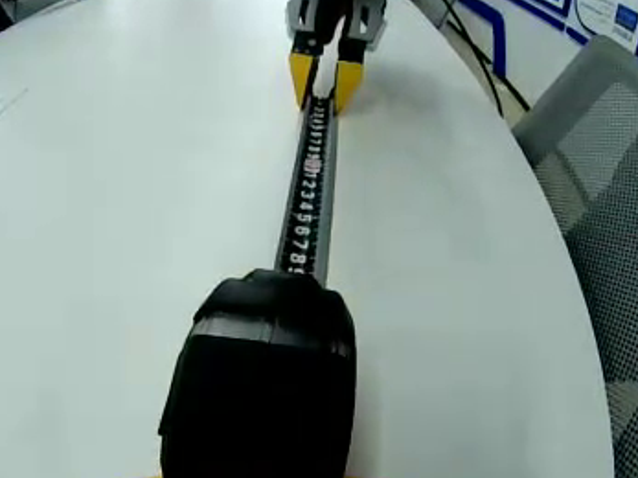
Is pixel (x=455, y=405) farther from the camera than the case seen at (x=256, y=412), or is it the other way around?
pixel (x=455, y=405)
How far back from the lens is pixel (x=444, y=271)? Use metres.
approximately 0.218 metres
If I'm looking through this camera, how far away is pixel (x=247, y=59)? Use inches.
approximately 16.5 inches
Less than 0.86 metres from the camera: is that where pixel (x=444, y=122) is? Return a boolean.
true
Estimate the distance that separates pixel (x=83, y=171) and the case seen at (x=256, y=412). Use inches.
approximately 10.4 inches
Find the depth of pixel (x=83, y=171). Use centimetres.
approximately 25.7 centimetres
